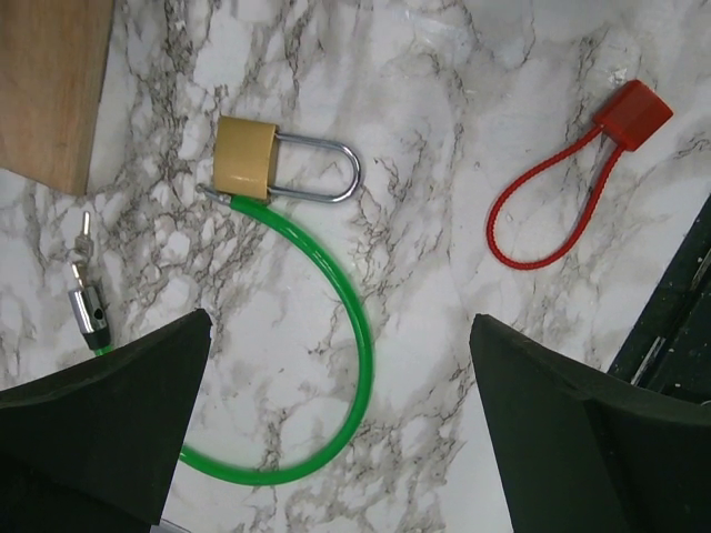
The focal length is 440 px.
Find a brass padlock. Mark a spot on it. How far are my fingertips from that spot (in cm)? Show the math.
Where the fingertips would meet: at (339, 326), depth ≈ 14.9 cm
Brass padlock: at (246, 144), depth ≈ 32.6 cm
Forward = object depth − fingertip depth = 32.6 − 14.9 = 17.7 cm
Right of the fingertips ≈ -7.8 cm
Down from the fingertips ≈ -11.4 cm
Total distance = √(forward² + right² + down²) = √(17.7² + (-7.8)² + (-11.4)²) = 22.5 cm
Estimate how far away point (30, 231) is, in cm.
40.1
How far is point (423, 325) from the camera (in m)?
0.347
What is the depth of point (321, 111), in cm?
32.4
